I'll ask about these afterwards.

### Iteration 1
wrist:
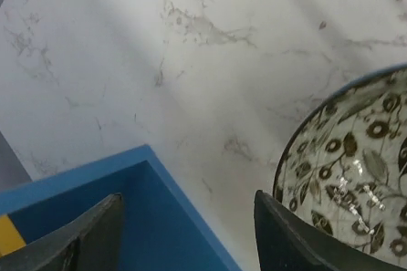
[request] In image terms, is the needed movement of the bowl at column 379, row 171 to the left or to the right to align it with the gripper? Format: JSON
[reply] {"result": "left"}

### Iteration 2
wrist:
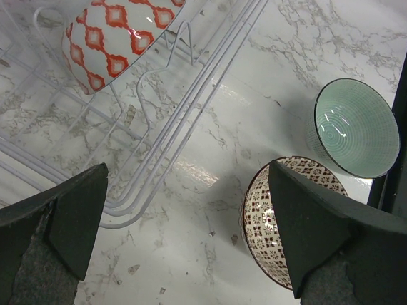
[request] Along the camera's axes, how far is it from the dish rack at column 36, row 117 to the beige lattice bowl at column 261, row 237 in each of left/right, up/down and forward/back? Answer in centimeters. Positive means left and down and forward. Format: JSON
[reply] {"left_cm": -22.1, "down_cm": 12.0, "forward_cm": 1.5}
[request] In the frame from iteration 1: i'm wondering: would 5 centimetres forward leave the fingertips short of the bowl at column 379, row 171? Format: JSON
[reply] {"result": false}
